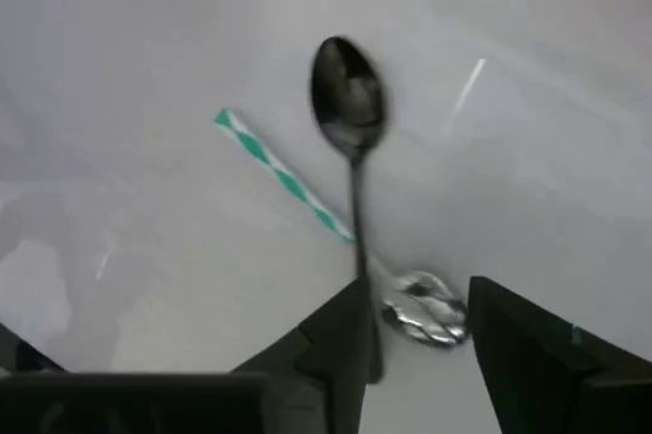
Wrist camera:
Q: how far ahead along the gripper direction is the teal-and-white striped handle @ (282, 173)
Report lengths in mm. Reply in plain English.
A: I'd say 117 millimeters.
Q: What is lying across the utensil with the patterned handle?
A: A dark spoon is lying across it.
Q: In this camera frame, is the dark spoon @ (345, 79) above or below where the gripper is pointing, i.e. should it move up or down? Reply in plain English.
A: Direction: up.
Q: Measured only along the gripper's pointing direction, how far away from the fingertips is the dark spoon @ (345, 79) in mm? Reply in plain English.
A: The dark spoon @ (345, 79): 104 millimeters.
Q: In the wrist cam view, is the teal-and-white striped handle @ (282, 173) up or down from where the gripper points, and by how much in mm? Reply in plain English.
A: 4 millimeters up relative to the gripper axis.
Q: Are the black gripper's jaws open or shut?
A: The jaws are open, with a gap between them.
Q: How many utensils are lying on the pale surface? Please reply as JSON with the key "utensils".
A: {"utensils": 2}
